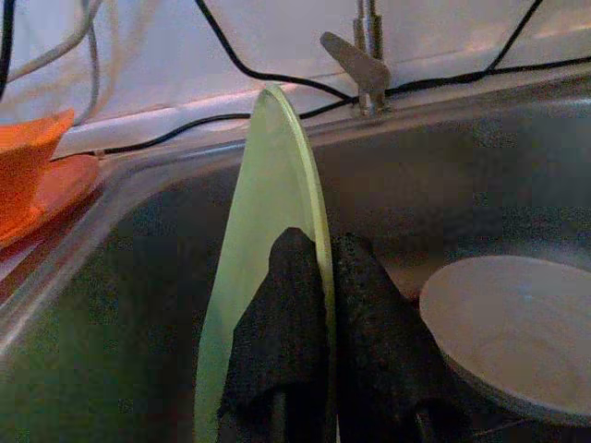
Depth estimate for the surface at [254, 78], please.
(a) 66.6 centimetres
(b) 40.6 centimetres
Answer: b
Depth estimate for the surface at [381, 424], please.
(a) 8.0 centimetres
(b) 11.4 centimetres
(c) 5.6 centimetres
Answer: c
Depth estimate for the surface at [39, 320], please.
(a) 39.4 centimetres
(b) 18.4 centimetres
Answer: b
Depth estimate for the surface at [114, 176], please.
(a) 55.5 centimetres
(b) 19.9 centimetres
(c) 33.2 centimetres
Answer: c
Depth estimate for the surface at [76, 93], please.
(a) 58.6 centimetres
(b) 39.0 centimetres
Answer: b
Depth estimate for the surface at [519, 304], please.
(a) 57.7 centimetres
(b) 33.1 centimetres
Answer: b
